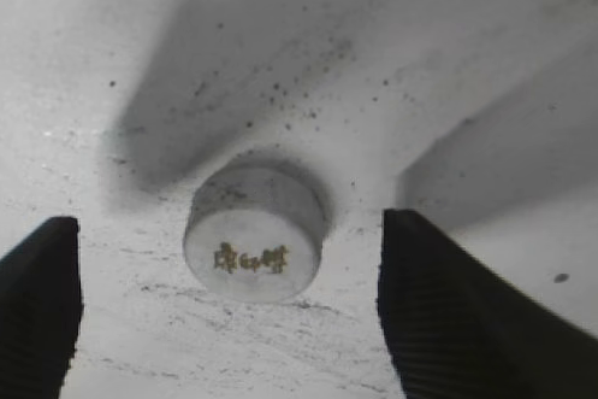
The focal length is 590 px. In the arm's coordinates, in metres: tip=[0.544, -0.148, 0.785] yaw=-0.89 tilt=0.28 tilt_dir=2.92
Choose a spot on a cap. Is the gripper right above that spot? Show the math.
Cap: pixel (255, 232)
Where the gripper would land: (232, 258)
Error right in the picture ≈ 0.004 m
Error up in the picture ≈ 0.008 m
Picture right, in the arm's axes = (cos(yaw), sin(yaw)) = (cos(-0.89), sin(-0.89)) = (0.629, -0.777)
Picture up, in the arm's axes = (-sin(yaw), cos(yaw)) = (0.777, 0.629)
Move = error right × picture right + error up × picture up = 0.004 × (0.629, -0.777) + 0.008 × (0.777, 0.629) = (0.009, 0.002) m
New position = tip + move = (0.544, -0.148) + (0.009, 0.002) = (0.553, -0.146) m
Length of the move = √(0.009² + 0.002²) = 0.009 m
Lined up (within 0.02 m)? 0.009 < 0.02, so yes
